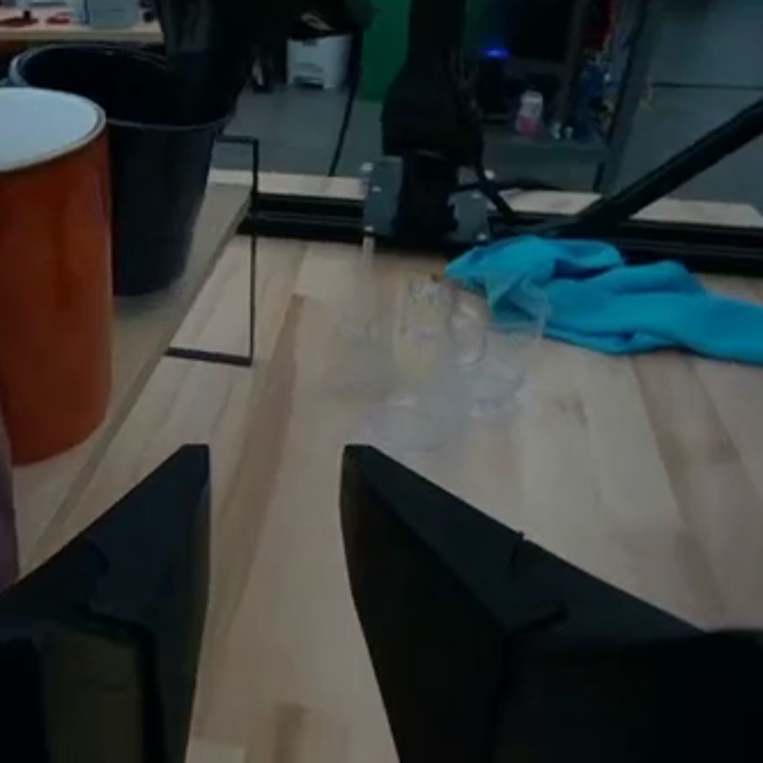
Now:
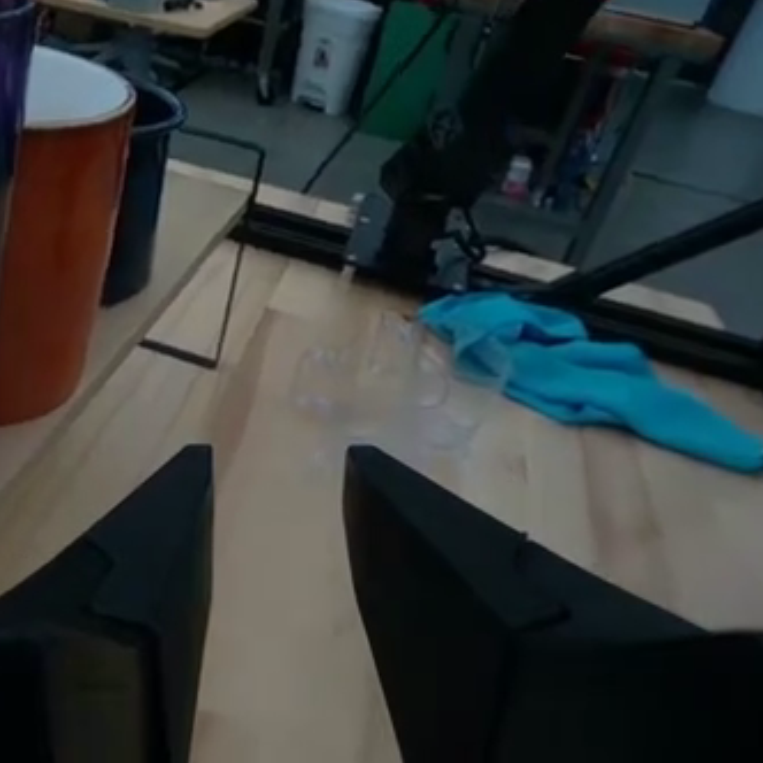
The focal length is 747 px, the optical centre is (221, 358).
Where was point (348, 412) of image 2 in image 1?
[388, 386]
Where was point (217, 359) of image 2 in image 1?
[251, 356]
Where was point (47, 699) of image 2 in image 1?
on the gripper
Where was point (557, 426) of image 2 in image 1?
[608, 359]
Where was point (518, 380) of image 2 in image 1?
[558, 320]
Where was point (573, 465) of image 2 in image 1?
[631, 396]
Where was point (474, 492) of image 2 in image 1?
[532, 442]
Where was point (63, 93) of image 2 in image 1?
[29, 129]
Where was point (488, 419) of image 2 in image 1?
[533, 365]
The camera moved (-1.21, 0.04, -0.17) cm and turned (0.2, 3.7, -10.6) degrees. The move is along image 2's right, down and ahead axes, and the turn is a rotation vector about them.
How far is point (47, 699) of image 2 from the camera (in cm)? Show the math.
Match in image 1: it moves with the camera, so can't triangulate
Estimated depth ≈ 3.5 cm
